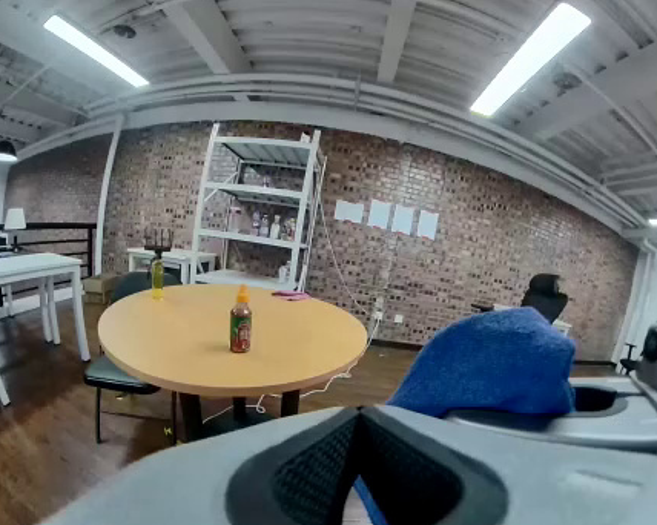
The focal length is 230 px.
Straight-line distance, the surface at (524,209) to the surface at (478,223): 0.74 m.
The depth of the surface at (320,141) is 2.51 m.
The distance from the surface at (327,247) to the surface at (320,141) is 1.19 m.
The surface at (399,266) appears at a camera distance of 2.49 m.
Depth comparison of the surface at (340,223) and the surface at (376,383): the farther is the surface at (340,223).
The range from the camera to the surface at (478,223) is 2.39 m.
The surface at (524,209) lies at roughly 2.32 m from the camera.
